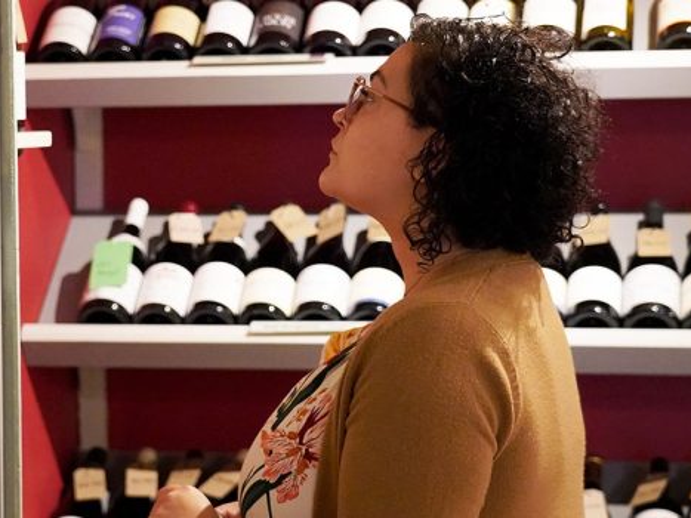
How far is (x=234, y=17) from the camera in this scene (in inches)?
100

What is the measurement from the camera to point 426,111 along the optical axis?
1.32 m

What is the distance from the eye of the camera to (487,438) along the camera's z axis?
115 cm

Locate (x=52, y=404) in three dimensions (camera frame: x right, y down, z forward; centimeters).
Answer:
(-61, 30, 272)

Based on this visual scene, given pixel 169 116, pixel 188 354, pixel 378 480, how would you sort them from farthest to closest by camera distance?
pixel 169 116
pixel 188 354
pixel 378 480

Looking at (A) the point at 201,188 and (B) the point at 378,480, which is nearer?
(B) the point at 378,480

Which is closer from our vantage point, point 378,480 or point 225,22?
point 378,480

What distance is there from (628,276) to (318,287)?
0.59m

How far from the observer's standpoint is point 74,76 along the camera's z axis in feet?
8.03

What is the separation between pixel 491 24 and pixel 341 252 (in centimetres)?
129

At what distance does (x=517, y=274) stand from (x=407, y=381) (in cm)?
20

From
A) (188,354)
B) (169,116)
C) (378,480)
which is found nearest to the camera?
(378,480)

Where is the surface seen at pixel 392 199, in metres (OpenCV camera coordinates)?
(0.05, -0.06, 1.36)

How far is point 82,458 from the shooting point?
2.81 meters

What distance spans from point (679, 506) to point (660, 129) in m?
0.77

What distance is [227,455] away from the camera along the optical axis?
2837 millimetres

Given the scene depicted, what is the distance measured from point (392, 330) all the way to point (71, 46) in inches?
61.4

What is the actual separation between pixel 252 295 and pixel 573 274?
0.62 m

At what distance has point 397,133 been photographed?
1349mm

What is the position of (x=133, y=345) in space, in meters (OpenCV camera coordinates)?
(-0.39, 0.16, 2.43)

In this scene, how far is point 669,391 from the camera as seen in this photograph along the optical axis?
2.74 m

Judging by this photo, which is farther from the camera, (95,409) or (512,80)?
(95,409)

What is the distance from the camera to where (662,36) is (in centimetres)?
248
